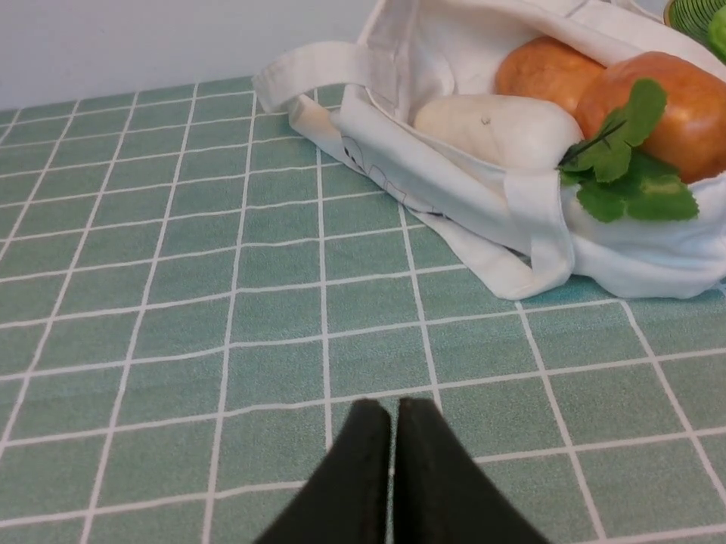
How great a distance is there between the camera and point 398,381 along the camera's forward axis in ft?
1.00

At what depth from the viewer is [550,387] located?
29.3cm

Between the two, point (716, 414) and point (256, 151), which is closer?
point (716, 414)

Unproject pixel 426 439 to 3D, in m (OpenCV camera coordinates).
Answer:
(0.009, 0.024, 0.098)

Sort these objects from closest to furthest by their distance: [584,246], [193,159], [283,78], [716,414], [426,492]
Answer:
[426,492]
[716,414]
[584,246]
[283,78]
[193,159]

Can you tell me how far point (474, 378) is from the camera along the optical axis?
0.30 metres

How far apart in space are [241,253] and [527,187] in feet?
0.54

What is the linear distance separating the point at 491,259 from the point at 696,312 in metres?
0.10

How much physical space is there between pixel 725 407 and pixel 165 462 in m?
0.23

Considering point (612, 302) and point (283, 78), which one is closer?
point (612, 302)

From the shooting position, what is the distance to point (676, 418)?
0.906ft

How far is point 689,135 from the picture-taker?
29.9 cm

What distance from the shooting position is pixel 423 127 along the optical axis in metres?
0.39

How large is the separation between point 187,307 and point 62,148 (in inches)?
8.27

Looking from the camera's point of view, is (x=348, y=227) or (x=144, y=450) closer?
(x=144, y=450)

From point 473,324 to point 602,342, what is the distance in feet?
0.19

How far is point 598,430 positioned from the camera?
0.28 meters

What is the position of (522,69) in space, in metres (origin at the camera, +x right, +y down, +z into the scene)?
(0.094, -0.120, 0.405)

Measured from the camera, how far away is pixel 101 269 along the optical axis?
38.3 cm

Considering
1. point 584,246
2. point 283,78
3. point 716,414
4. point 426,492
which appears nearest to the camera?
point 426,492

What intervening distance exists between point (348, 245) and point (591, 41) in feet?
0.57

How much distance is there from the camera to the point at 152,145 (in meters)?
0.48

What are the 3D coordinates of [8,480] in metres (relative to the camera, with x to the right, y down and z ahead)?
(-0.145, 0.086, 0.283)
